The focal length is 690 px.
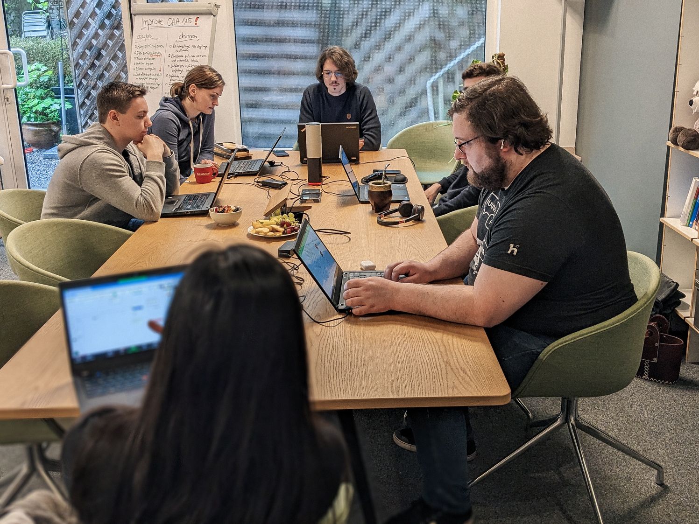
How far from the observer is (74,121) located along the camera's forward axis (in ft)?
17.9

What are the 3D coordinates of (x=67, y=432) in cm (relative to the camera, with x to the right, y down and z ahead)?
(-34, 21, 84)

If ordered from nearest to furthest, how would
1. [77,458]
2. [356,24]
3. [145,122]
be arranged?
[77,458], [145,122], [356,24]

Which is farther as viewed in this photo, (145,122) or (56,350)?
(145,122)

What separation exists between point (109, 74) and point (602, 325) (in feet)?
15.4

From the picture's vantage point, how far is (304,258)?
1.71 m

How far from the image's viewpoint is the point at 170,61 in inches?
198

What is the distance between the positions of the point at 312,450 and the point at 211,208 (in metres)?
2.18

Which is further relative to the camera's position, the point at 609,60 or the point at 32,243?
the point at 609,60

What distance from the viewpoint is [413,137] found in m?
4.70

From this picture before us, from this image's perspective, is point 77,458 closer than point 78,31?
Yes

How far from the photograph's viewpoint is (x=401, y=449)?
7.91ft

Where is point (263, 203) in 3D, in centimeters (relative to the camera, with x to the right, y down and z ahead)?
(-38, -26, 306)

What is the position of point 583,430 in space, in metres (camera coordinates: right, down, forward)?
(0.74, 0.54, 2.20)

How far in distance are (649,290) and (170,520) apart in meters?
1.47

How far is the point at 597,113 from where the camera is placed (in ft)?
15.7

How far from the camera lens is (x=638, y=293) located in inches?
78.1

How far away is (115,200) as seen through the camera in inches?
109

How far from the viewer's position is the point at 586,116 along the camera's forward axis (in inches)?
199

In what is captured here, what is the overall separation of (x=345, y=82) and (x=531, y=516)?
3155 mm

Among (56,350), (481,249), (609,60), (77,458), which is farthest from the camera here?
(609,60)

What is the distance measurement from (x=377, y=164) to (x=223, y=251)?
10.5 ft

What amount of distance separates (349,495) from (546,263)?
105cm
